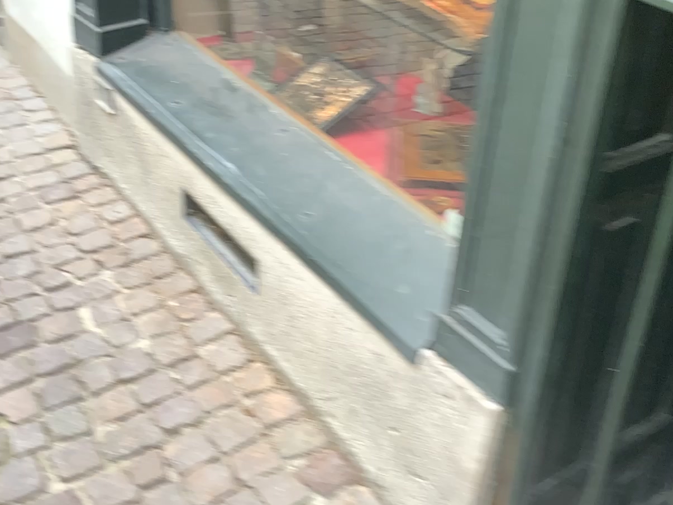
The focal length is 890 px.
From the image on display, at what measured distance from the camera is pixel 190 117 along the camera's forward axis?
7.32 feet

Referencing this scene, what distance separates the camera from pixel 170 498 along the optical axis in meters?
1.77

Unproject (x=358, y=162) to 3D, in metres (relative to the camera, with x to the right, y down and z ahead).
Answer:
(0.05, -0.21, 2.07)

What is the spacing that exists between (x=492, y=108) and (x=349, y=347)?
0.60 metres

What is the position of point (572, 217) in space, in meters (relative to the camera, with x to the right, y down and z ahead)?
(0.34, -0.05, 1.27)

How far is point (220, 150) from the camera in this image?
209 centimetres

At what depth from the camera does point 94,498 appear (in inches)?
69.3

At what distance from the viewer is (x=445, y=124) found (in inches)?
85.9

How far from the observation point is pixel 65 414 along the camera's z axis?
1.94 meters

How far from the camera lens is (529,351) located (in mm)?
1435

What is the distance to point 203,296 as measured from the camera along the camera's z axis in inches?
90.2

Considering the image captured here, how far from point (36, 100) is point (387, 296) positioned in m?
2.00

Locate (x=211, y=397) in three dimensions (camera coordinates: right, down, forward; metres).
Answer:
(-0.28, 0.32, 2.00)

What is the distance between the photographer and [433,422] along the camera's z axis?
155 cm

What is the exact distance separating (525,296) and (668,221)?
25 centimetres

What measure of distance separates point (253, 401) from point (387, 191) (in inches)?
21.5
